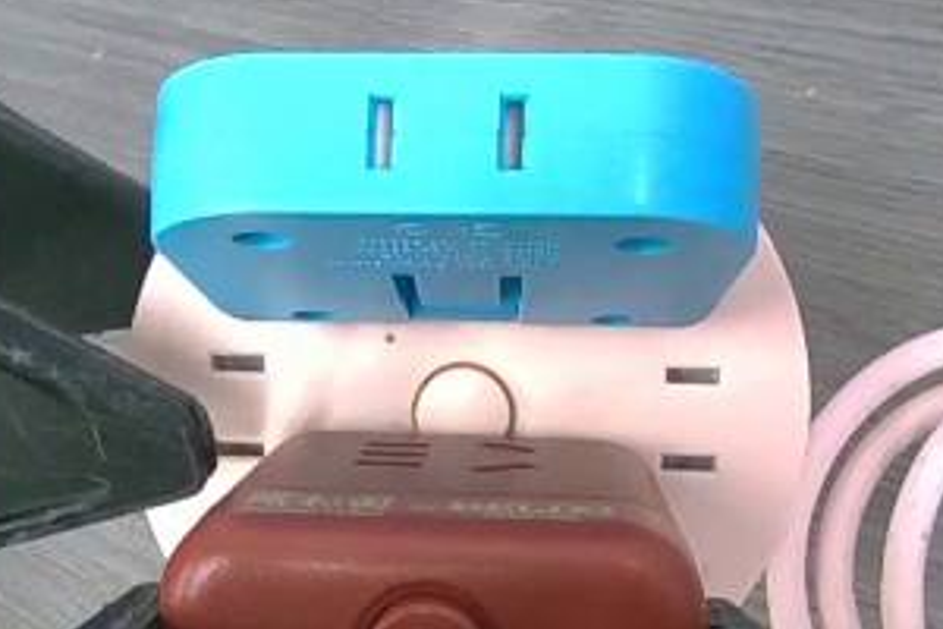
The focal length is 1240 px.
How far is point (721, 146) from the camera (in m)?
0.12
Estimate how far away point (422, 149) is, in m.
0.12
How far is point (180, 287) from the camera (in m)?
0.18
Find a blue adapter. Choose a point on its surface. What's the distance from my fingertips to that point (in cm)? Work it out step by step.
Where the fingertips would meet: pixel (440, 628), depth ≈ 14.9 cm
Blue adapter: pixel (328, 183), depth ≈ 11.8 cm
Ahead = object depth − fingertip depth = 11.8 − 14.9 = -3.1 cm
Right of the fingertips ≈ -1.0 cm
Down from the fingertips ≈ -4.6 cm
Straight-line distance = √(ahead² + right² + down²) = √((-3.1)² + (-1.0)² + (-4.6)²) = 5.6 cm
